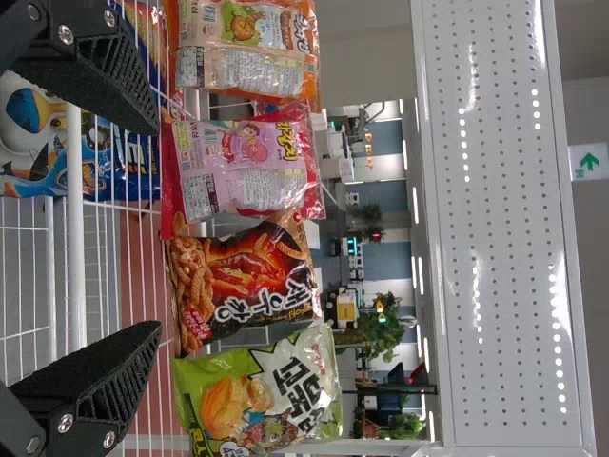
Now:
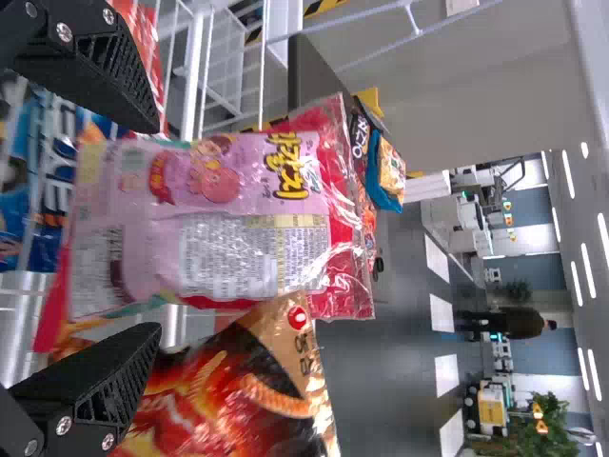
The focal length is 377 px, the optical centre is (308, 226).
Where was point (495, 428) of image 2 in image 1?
[348, 323]
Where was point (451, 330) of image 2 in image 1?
[318, 248]
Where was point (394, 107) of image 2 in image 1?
hidden
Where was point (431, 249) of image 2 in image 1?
hidden
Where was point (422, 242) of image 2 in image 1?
hidden
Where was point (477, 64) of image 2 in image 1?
[358, 24]
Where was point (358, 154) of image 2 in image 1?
hidden
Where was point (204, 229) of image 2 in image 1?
[252, 176]
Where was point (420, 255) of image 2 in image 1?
hidden
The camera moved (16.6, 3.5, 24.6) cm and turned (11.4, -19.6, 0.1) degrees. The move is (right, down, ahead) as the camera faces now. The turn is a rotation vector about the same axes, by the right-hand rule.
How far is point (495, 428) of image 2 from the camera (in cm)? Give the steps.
Same point in image 1: (348, 323)
Lens distortion: small
Without the rotation = (348, 323) rotated by (-11.4, 19.6, -0.1) degrees = (499, 425)
Parallax in x = 499 - 495 = 4 px, too small to triangulate
Estimated depth ~ 640.2 cm
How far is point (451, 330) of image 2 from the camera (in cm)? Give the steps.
Same point in image 1: (318, 248)
Lens distortion: small
Without the rotation = (318, 248) rotated by (-11.4, 19.6, -0.1) degrees = (457, 330)
Parallax in x = 457 - 451 = 6 px, too small to triangulate
Estimated depth ~ 648.8 cm
